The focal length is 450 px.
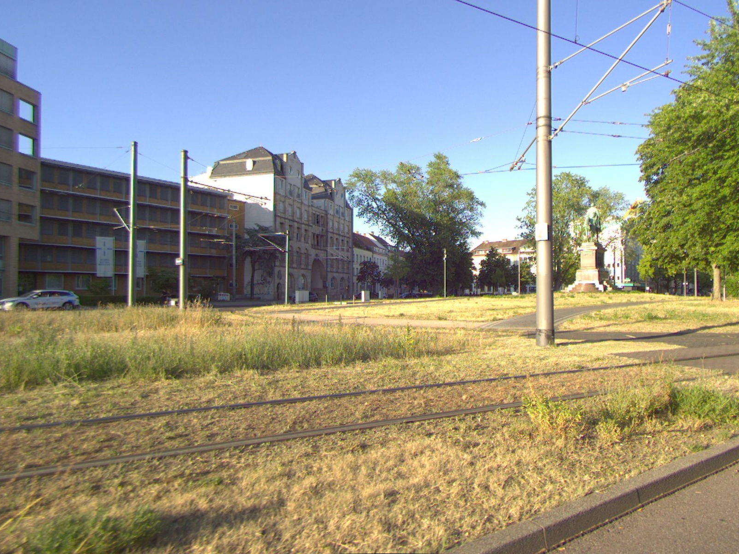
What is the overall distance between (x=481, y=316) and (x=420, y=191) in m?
44.5

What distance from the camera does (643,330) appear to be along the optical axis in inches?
603

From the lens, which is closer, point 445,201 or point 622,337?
point 622,337

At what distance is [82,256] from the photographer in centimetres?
5902

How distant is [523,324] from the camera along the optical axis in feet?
57.1

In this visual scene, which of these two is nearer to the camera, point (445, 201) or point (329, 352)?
point (329, 352)

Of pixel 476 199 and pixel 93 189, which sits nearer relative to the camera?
pixel 93 189

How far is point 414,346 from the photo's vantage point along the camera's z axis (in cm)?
1019

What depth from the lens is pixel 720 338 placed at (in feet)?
42.0

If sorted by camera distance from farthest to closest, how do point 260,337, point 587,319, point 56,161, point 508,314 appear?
point 56,161 > point 508,314 > point 587,319 > point 260,337

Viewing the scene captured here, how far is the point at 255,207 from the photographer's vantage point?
250 ft

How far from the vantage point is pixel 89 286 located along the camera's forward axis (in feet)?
166

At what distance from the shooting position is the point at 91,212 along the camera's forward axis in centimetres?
5988

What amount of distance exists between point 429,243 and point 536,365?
58.6 m

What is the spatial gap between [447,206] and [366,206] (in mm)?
13217

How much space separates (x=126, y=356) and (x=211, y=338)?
5.95 ft

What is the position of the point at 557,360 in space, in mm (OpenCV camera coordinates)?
(3811, 1625, 9031)

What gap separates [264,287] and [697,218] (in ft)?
204

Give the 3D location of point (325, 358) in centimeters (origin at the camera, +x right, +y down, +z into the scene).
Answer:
(-84, 152, 885)

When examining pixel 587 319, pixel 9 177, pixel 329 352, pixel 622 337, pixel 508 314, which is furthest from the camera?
pixel 9 177

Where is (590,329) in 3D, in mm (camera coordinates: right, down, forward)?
(7772, 1783, 15563)

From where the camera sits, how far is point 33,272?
55.4m

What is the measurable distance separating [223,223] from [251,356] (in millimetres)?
68754
